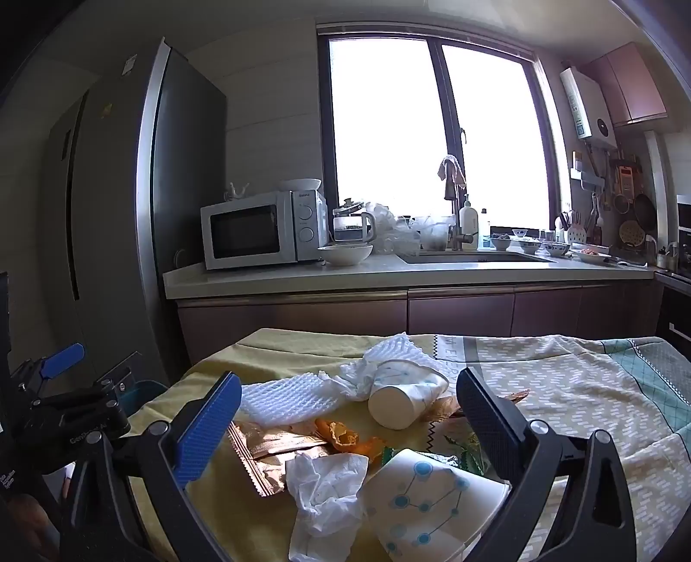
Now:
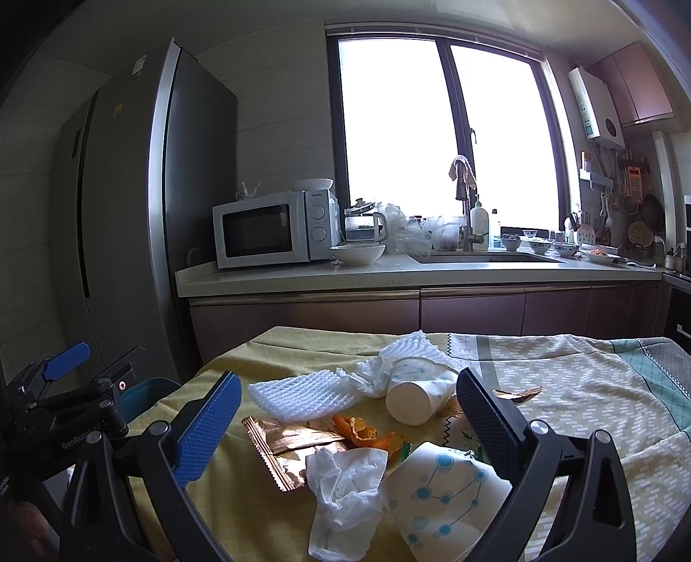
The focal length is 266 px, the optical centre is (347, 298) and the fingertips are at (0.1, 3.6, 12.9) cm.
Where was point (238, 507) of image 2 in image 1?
[218, 511]
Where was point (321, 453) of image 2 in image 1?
[301, 459]
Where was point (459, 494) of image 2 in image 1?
[438, 502]
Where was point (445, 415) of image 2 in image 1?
[429, 419]
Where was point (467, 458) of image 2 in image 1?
[448, 466]
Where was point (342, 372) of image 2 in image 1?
[325, 375]
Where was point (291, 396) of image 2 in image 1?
[272, 400]
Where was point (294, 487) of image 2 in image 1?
[274, 492]
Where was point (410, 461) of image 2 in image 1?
[387, 469]
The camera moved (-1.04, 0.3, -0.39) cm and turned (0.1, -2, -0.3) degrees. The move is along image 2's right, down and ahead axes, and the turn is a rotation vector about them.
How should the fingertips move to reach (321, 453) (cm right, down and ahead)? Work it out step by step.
In image 1: (301, 459)
Lens distortion: too large to triangulate
Estimated depth ≈ 17.7 cm
Right of the camera ≈ -2.0 cm
Down from the camera ≈ 11.8 cm
Offset = (right, down, depth) - fingertips = (-2.0, 11.8, 17.7) - (0.1, 3.6, 12.9) = (-2.1, 8.2, 4.8) cm
Would the fingertips close on that exact spot? no
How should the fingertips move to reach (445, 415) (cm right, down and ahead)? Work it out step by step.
In image 1: (429, 419)
Lens distortion: too large to triangulate
Estimated depth ≈ 25.6 cm
Right of the camera ≈ 10.7 cm
Down from the camera ≈ 12.7 cm
Offset = (right, down, depth) - fingertips = (10.7, 12.7, 25.6) - (0.1, 3.6, 12.9) = (10.6, 9.1, 12.7) cm
Would the fingertips close on that exact spot? no
